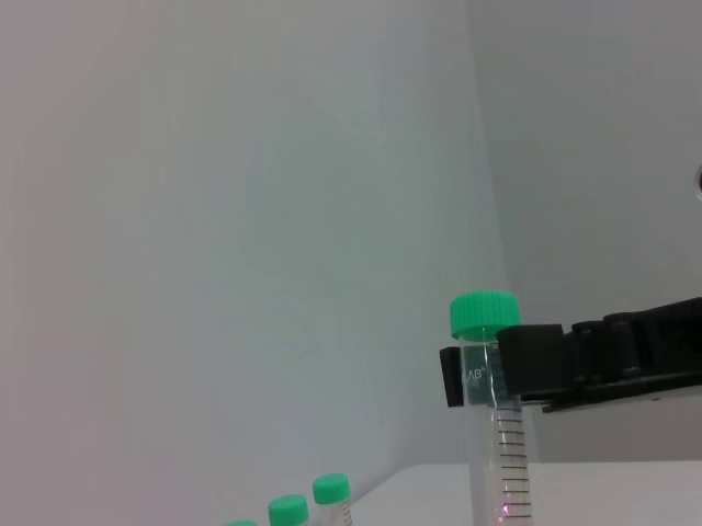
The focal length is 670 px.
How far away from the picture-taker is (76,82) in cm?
49.3

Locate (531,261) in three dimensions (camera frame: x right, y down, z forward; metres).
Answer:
(0.256, -0.006, 0.916)

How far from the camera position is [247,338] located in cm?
58.9

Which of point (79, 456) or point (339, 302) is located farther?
point (339, 302)

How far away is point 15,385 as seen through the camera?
431 millimetres

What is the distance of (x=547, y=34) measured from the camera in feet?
2.91

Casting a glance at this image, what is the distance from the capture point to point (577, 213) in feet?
2.87

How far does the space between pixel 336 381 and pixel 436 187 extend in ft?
1.09

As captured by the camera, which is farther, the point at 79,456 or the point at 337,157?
the point at 337,157

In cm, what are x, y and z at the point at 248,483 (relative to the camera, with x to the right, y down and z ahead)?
(-8.1, 18.6, 57.3)

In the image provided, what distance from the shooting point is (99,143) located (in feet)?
1.65

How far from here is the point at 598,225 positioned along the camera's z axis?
85.8 cm

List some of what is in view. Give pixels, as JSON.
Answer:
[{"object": "tube", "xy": [495, 427]}]

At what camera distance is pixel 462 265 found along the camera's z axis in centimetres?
91.5

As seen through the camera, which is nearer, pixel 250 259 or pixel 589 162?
pixel 250 259

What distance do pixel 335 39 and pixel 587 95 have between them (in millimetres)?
340

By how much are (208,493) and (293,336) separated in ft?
0.53

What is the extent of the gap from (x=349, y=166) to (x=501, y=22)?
0.36 m
